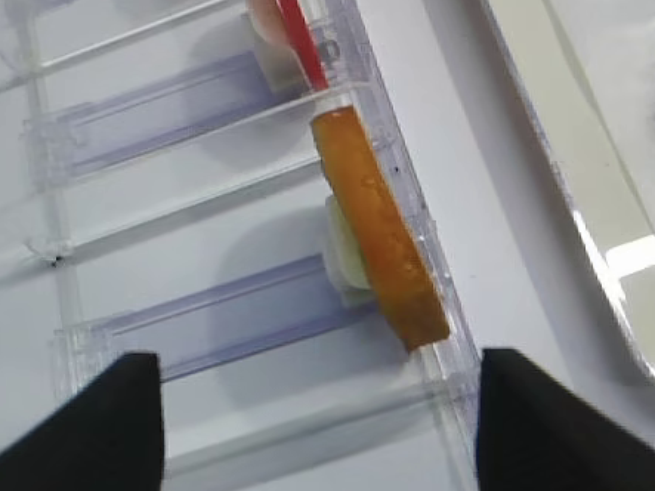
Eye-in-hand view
Comparing the spot at (321, 416) with the spot at (58, 249), the object at greater depth is the spot at (58, 249).
The spot at (355, 342) has a depth from the camera of 319mm.
The spot at (321, 416) and the spot at (392, 426) sit about 31mm from each other.
As far as I can tell, the spot at (521, 151) is 331mm from the camera.
